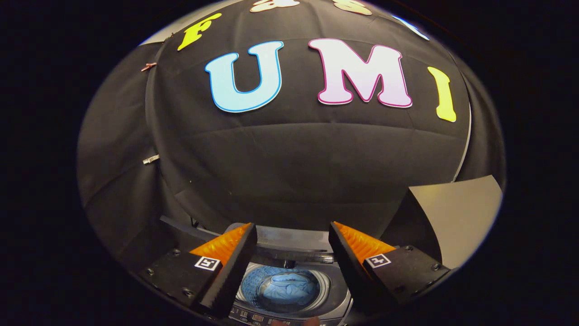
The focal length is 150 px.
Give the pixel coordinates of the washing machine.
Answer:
[334, 290]

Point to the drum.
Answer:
(251, 285)

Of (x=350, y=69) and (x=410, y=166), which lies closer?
(x=350, y=69)

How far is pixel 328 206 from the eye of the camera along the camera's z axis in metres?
0.614

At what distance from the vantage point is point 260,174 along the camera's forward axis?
0.575m

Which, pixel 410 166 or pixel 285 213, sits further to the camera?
pixel 285 213

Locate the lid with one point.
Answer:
(294, 242)

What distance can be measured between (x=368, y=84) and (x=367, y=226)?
28.83 inches

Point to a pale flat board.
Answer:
(457, 213)

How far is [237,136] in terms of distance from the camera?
50.8 cm

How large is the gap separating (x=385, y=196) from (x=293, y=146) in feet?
1.508

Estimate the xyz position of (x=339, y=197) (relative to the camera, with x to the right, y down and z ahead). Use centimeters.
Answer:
(18.9, 13.2, 57.9)

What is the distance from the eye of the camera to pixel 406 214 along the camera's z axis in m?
0.160

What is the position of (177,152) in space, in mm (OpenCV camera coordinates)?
(-589, -96, 585)

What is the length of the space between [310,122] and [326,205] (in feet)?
1.296

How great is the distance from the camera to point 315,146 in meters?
0.492

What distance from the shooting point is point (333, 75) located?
1.206ft

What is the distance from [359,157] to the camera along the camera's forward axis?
48.8 centimetres

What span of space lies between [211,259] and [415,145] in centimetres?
66.1

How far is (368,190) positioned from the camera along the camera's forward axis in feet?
1.785
